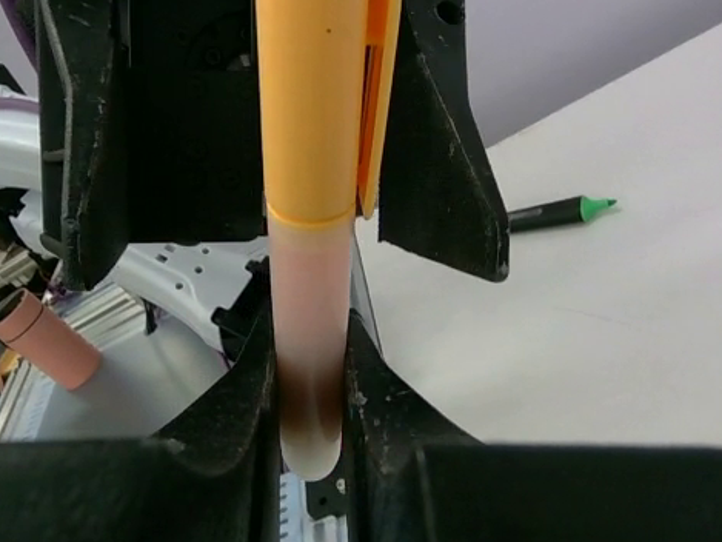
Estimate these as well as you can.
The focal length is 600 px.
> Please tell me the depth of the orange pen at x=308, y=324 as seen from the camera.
4.1 inches
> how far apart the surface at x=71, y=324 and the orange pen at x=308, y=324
35.1 inches
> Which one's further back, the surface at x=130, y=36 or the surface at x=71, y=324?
the surface at x=71, y=324
